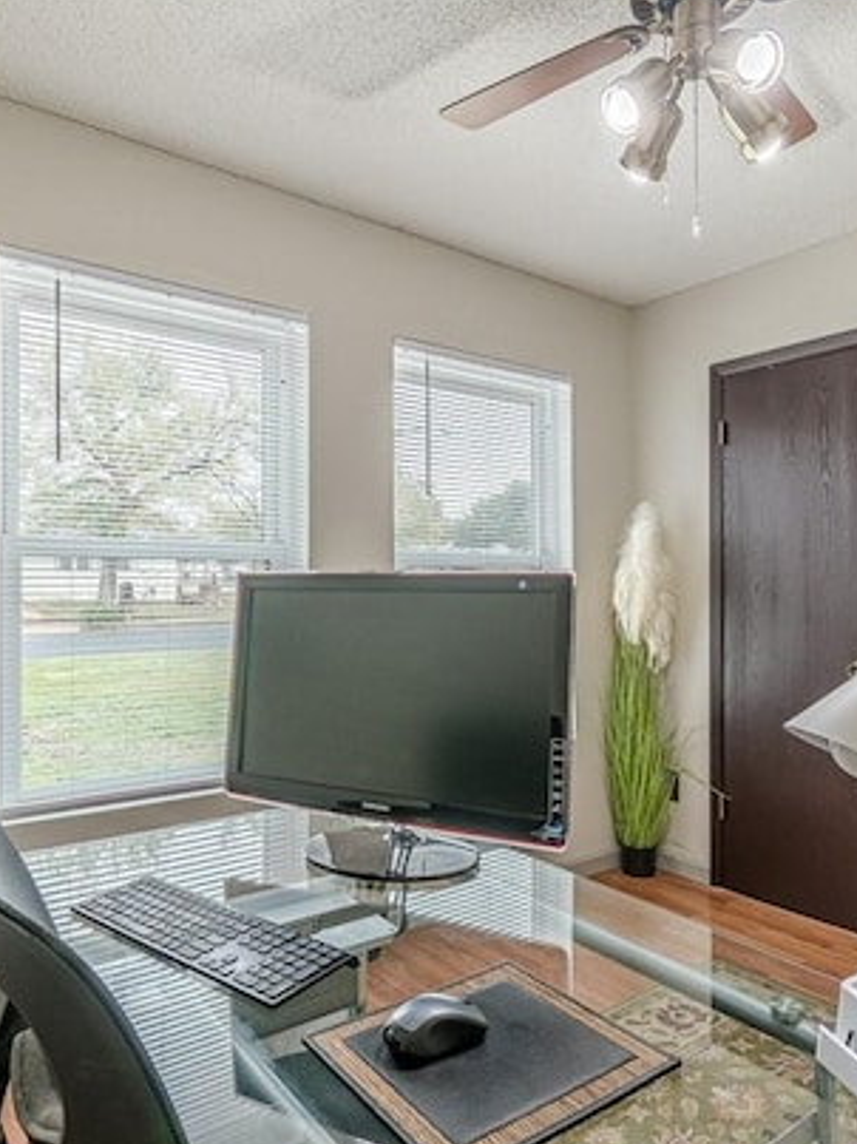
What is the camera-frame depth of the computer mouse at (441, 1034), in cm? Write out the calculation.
Opposite edges: (384, 1045), (483, 1012)
Real size parallel to the image plane ≈ 12.4 cm
Size in pixels = √((483 − 384)² + (1045 − 1012)²) = 104 px
Focal length ≈ 810 px
Distance from the camera = focal length × real size ÷ size in pixels = 810 × 12.4 ÷ 104 = 96.6 cm
